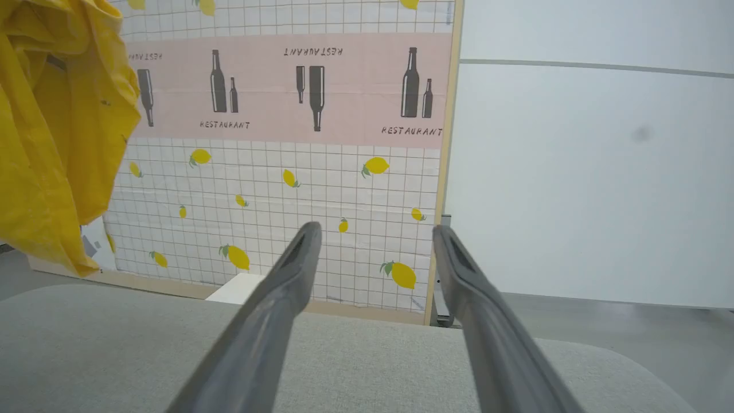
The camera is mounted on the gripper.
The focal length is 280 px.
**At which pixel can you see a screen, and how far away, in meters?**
x=287, y=172, 0.892 m

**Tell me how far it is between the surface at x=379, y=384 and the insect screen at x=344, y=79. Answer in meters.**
I'd need a view that shows the insect screen, and this one doesn't.

